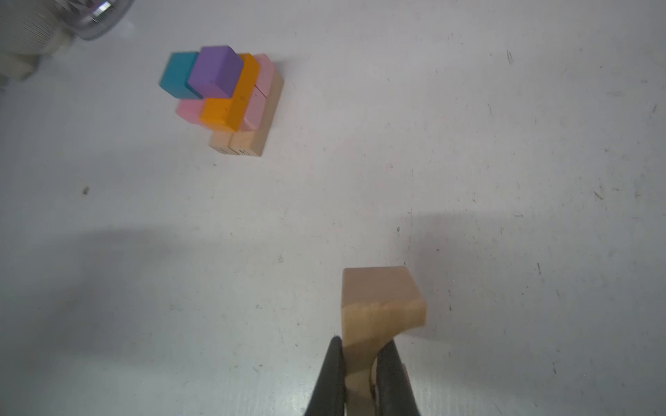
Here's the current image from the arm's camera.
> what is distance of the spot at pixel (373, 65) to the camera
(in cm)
19.3 cm.
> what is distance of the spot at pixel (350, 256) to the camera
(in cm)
16.3 cm.
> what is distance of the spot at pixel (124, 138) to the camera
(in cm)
27.0 cm.
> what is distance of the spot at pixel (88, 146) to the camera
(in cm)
28.8 cm.
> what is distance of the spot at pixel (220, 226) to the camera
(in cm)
20.1 cm.
